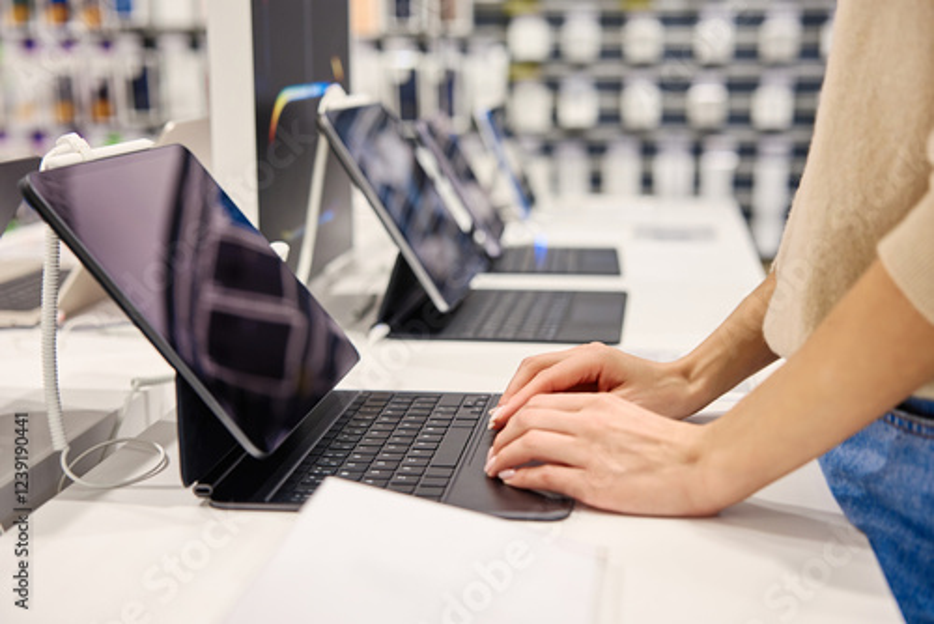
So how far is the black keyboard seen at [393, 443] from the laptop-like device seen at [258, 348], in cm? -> 10.2 cm
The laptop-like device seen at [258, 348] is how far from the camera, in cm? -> 94.7 cm
